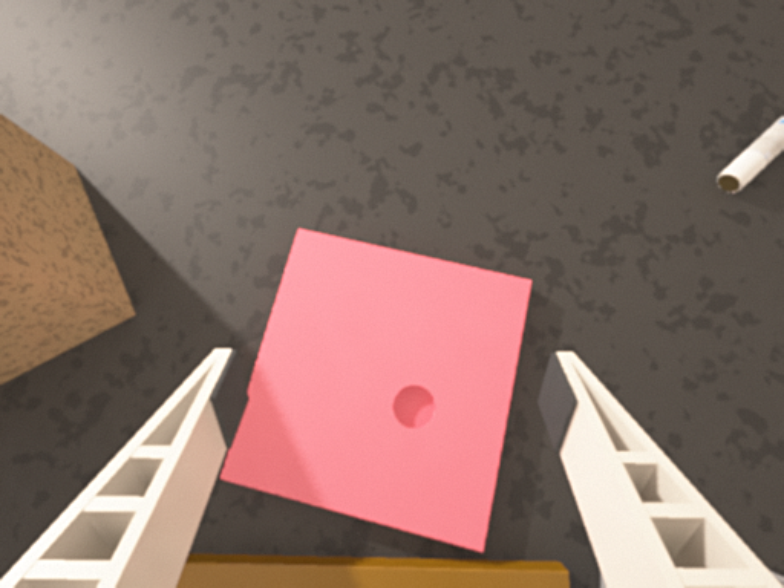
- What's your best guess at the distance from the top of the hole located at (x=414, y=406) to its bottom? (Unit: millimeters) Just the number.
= 5
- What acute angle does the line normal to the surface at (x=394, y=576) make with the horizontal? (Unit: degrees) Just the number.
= 88
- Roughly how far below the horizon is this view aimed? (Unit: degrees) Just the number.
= 76
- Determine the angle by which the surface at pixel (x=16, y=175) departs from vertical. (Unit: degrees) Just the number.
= 0
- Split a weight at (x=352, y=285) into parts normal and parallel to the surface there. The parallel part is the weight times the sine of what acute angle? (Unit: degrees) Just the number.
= 0
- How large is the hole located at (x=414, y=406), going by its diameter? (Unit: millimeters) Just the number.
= 17
